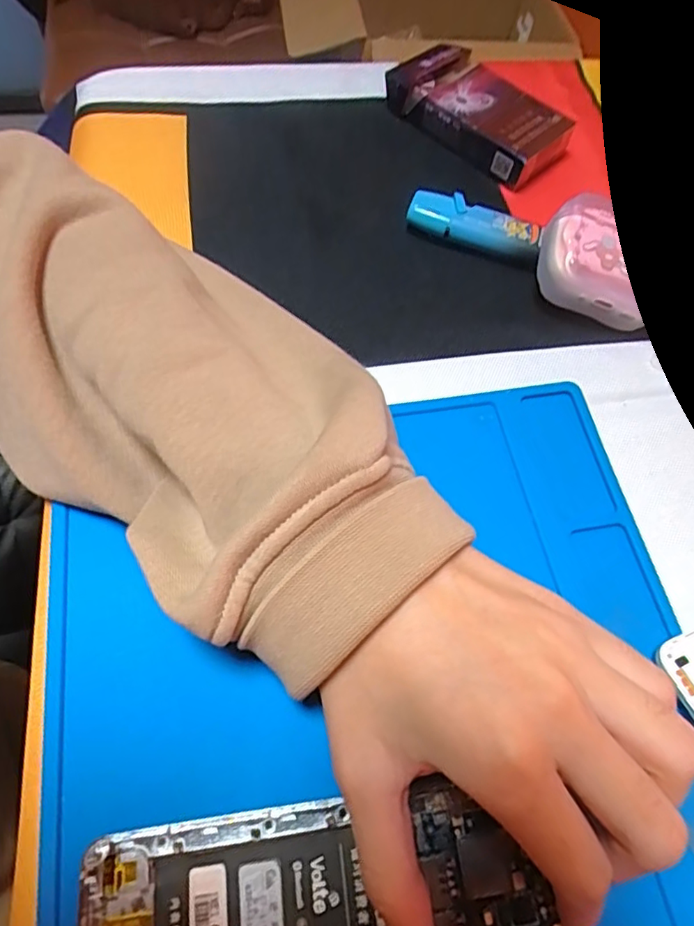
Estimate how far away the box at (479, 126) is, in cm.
32.4
